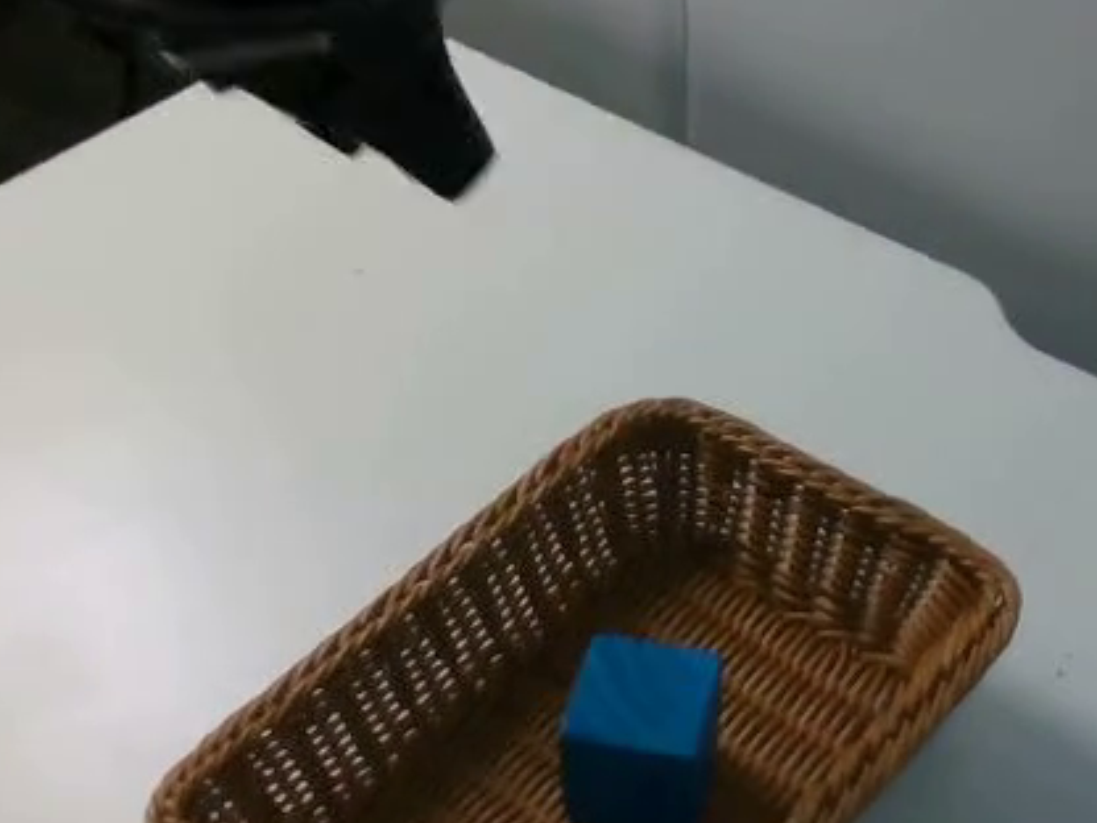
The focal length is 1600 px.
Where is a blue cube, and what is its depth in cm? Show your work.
Position in the image: (639, 729)
Endpoints: (563, 725), (714, 751)
Size in pixels = √((714 - 563)² + (751 - 725)²) = 153 px
True size ≈ 5.4 cm
Depth = focal length × true size / size in pixels = 1600 × 5.4 / 153 = 56.5 cm
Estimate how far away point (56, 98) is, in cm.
242.1
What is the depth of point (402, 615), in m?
0.605
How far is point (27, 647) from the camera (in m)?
0.685
